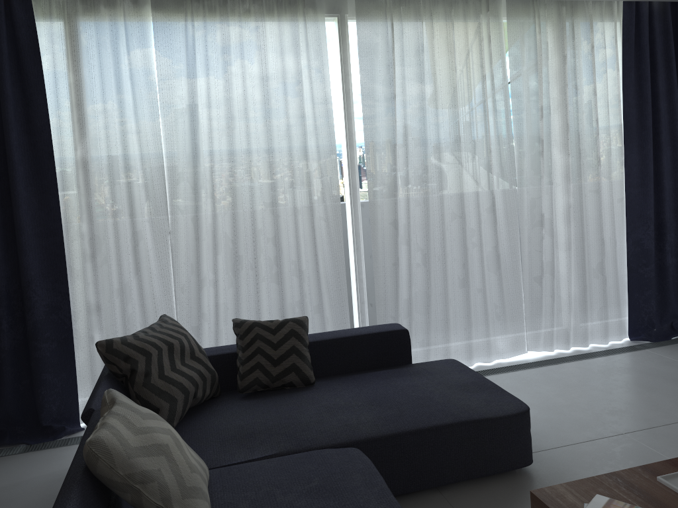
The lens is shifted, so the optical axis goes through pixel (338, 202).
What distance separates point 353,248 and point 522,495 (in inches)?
76.1

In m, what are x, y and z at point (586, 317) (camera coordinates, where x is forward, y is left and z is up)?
(4.32, -1.83, -0.85)

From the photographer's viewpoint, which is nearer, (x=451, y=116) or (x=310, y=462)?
(x=310, y=462)

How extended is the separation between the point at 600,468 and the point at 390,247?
1794 millimetres

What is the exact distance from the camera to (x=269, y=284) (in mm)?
3833

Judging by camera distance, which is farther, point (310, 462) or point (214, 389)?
point (214, 389)

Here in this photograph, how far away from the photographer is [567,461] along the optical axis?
271cm

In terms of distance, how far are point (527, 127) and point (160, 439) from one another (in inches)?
132

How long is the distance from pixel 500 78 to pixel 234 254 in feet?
7.27

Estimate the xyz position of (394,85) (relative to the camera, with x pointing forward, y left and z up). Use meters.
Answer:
(3.88, -0.37, 0.77)

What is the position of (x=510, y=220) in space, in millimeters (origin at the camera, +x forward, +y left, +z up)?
(4175, -1222, -134)

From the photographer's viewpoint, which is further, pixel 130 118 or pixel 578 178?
pixel 578 178

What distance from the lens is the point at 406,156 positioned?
396 cm

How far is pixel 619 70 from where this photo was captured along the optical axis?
4.36 m

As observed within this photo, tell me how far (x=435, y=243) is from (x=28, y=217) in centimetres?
256

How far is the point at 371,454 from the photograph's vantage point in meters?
2.42

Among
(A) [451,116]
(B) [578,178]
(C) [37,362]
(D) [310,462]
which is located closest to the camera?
(D) [310,462]

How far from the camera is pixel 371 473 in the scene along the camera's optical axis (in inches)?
84.0

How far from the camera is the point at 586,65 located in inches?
169

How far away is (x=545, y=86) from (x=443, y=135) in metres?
0.86

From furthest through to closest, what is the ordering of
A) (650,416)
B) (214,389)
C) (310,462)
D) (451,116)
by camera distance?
(451,116)
(650,416)
(214,389)
(310,462)

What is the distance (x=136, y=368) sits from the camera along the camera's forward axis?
8.36 feet

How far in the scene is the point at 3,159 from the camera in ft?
11.1
